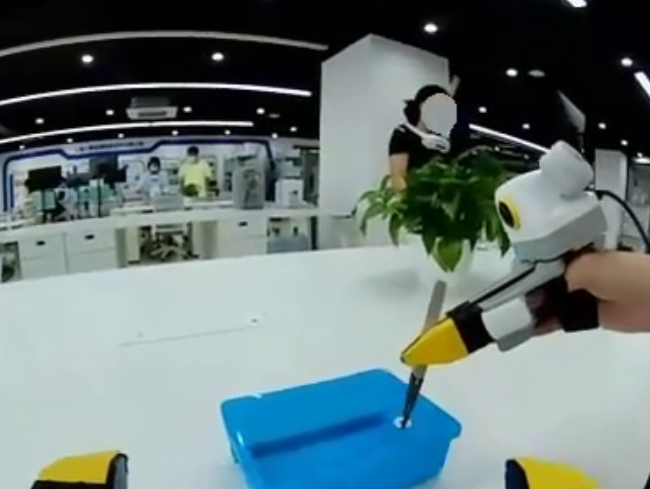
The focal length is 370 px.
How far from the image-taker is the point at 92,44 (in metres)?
3.159

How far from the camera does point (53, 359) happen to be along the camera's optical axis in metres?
0.413

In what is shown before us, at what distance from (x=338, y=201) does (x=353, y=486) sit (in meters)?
3.273

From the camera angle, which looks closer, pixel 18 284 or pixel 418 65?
pixel 18 284

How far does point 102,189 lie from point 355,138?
3.674 m

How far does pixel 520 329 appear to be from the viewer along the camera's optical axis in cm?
21.6

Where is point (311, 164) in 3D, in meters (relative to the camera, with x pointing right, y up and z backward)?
(-0.181, 1.125, -5.119)

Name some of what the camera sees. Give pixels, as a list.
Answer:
- blue container [317,467]

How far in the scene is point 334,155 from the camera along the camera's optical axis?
346.5 centimetres

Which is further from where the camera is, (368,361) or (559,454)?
(368,361)

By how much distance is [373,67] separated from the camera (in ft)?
9.363

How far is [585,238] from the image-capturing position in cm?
21.0

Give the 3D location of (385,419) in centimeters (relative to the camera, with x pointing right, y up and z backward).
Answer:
(6.2, -17.4, -33.7)

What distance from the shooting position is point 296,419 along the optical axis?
0.308 m

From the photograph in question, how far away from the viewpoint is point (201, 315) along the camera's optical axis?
0.634m

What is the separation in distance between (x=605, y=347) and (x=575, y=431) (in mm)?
300

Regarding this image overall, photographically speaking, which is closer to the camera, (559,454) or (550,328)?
(550,328)

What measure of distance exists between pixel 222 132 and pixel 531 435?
5573 mm
